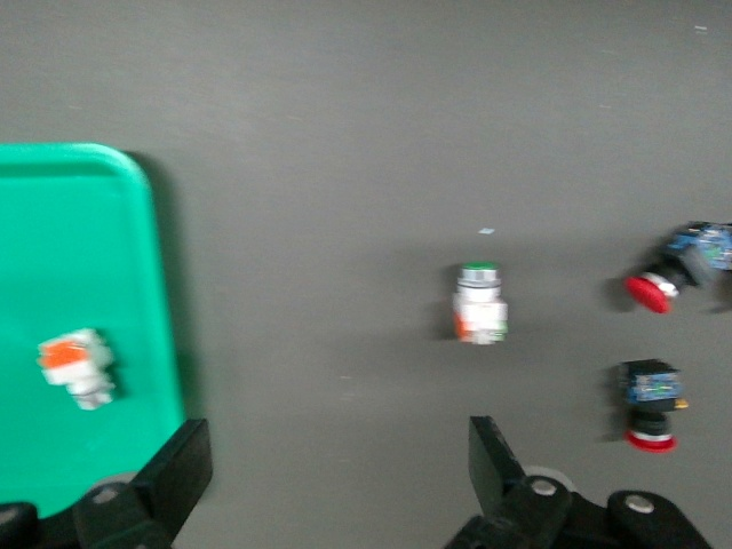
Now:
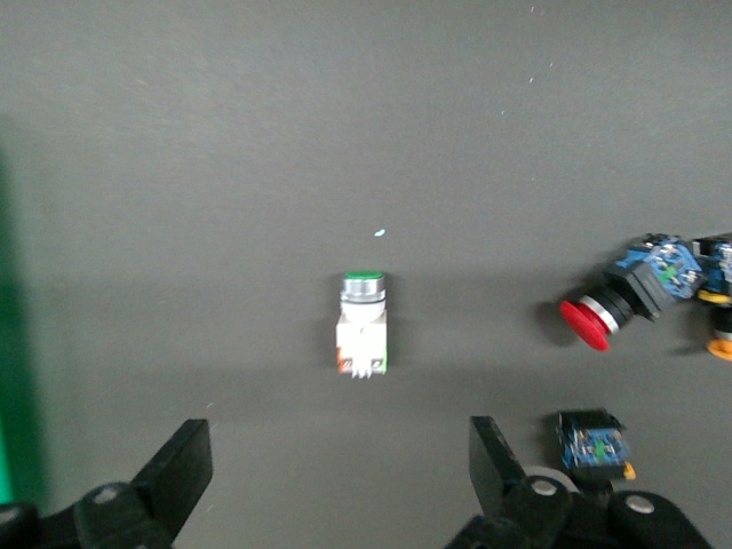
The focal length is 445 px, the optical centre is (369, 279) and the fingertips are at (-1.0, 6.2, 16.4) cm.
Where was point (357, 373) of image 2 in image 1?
[475, 341]
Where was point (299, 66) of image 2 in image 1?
[423, 102]
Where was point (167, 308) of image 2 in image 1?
[312, 300]
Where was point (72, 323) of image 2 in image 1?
[232, 317]
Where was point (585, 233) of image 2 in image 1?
[645, 223]
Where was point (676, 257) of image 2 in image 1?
[720, 240]
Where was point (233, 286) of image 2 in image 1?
[368, 279]
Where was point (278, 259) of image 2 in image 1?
[406, 255]
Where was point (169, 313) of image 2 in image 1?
[314, 305]
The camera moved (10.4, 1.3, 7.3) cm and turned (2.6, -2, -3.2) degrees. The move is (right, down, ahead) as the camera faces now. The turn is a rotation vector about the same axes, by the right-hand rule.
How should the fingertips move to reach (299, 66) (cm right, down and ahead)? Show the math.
Same point in image 1: (423, 102)
Lens distortion: small
With the camera's turn undone = (423, 102) rotated by (-2.6, 2, 3.2) degrees = (447, 128)
Shift in x = 447 - 299 = 148 px
Pixels from centre = 447 - 369 = 78 px
Depth = (focal length · move right - pixels from centre · move ahead) / shift = (445 · 10.4 - 78 · 7.3) / 148 = (4628 - 569.4) / 148 = 4058.6 / 148 = 27.4 cm
Right of the camera = (x - centre x) · depth / focal length = (299 - 369) · 27.4 / 445 = -4.3 cm
Down from the camera = (y - centre y) · depth / focal length = (66 - 279) · 27.4 / 445 = -13.1 cm
Offset = (right, down, depth) - fingertips = (-4.3, -13.1, 27.4) - (-1.0, 6.2, 16.4) = (-3.3, -19.3, 11.0) cm
If I closed now, would that point be between the fingertips? no
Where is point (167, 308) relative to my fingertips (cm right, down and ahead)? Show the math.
Same point in image 1: (312, 300)
Lens distortion: small
With the camera's turn undone = (312, 300) rotated by (-2.6, 2, 3.2) degrees = (326, 317)
Shift in x = 326 - 167 = 159 px
Pixels from centre = 326 - 369 = -43 px
Depth = (focal length · move right - pixels from centre · move ahead) / shift = (445 · 10.4 - (-43) · 7.3) / 159 = (4628 - (-313.9)) / 159 = 4941.9 / 159 = 31.1 cm
Right of the camera = (x - centre x) · depth / focal length = (167 - 369) · 31.1 / 445 = -14.1 cm
Down from the camera = (y - centre y) · depth / focal length = (308 - 279) · 31.1 / 445 = 2.0 cm
Offset = (right, down, depth) - fingertips = (-14.1, 2.0, 31.1) - (-1.0, 6.2, 16.4) = (-13.1, -4.2, 14.7) cm
If I closed now, would that point be between the fingertips? no
